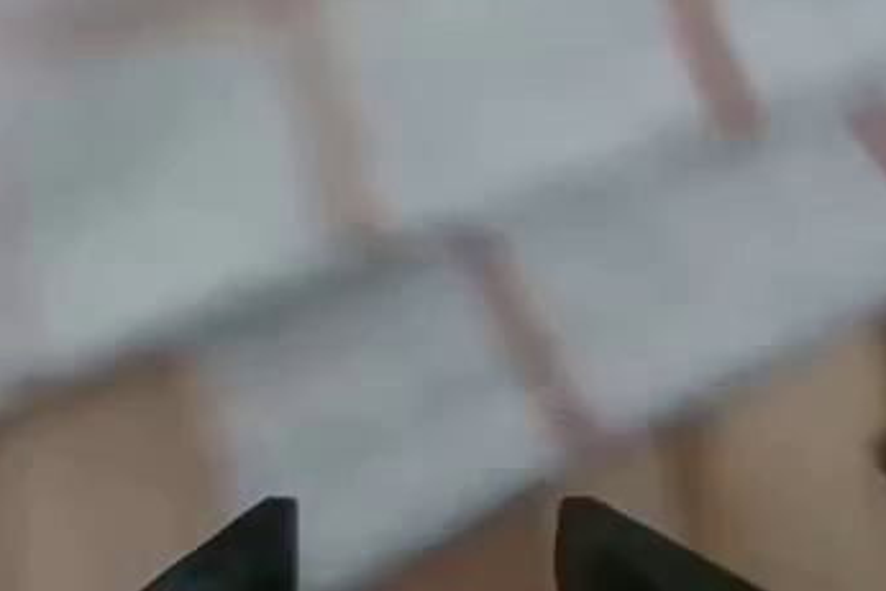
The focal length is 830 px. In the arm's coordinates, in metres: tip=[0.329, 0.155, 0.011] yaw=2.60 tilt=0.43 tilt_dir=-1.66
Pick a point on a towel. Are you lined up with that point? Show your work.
Towel: pixel (387, 269)
Spot straight below the gripper: (449, 516)
Offset right in the picture: about -0.010 m
Offset up in the picture: about 0.038 m
Picture right, in the arm's axes = (cos(yaw), sin(yaw)) = (cos(2.60), sin(2.60)) = (-0.857, 0.516)
Picture up, in the arm's axes = (-sin(yaw), cos(yaw)) = (-0.516, -0.857)
Move = offset right * picture right + offset up * picture up = -0.010 * (-0.857, 0.516) + 0.038 * (-0.516, -0.857) = (-0.011, -0.038) m
Target = tip + move = (0.329, 0.155) + (-0.011, -0.038) = (0.318, 0.117) m
Distance to move = sqrt((-0.011)^2 + (-0.038)^2) = 0.040 m
Lined up (within 0.02 m)? 0.040 >= 0.02, so no
